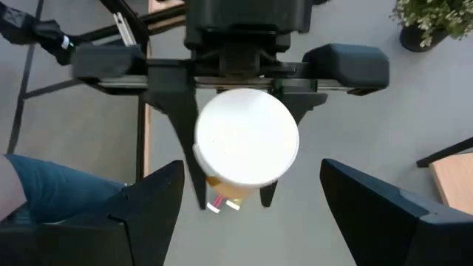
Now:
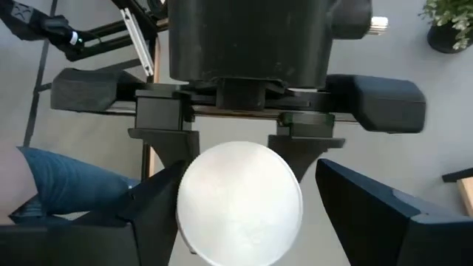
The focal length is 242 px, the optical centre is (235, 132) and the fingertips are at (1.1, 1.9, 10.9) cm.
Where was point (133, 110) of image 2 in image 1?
[143, 82]
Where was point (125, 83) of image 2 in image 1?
[136, 57]
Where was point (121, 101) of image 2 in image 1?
[132, 75]
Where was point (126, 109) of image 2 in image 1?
[137, 82]
